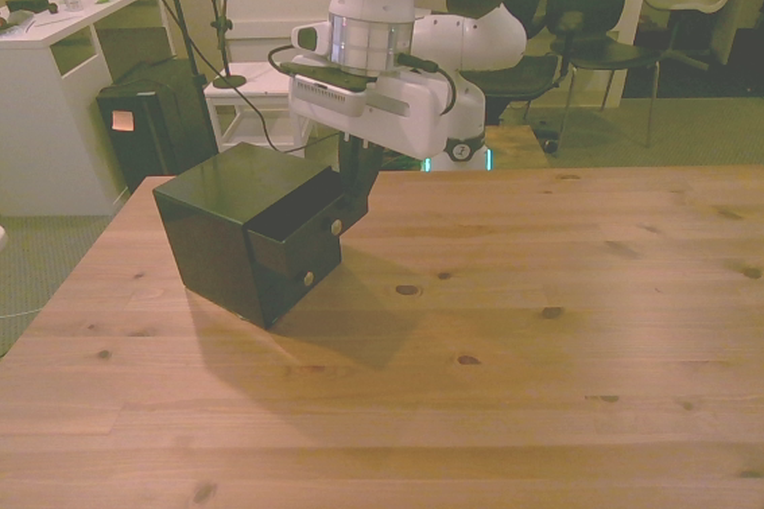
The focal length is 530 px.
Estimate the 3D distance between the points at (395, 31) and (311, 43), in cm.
9.7
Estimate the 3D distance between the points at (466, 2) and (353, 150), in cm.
19.6
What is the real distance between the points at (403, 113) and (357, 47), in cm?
7.8
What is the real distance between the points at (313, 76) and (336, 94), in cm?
3.9
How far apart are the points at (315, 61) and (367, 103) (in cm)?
7.2
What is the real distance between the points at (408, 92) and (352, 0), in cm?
9.9
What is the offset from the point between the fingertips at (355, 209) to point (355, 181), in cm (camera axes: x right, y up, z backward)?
0.2, 3.2, 2.9
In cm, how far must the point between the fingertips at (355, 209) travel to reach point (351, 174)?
4.9
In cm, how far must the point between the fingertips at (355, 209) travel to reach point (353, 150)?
7.9
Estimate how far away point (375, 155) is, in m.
0.59
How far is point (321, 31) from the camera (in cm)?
53.2
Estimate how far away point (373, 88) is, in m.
0.54
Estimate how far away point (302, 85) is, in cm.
59.7
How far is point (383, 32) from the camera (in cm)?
49.9
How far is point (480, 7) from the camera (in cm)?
55.1
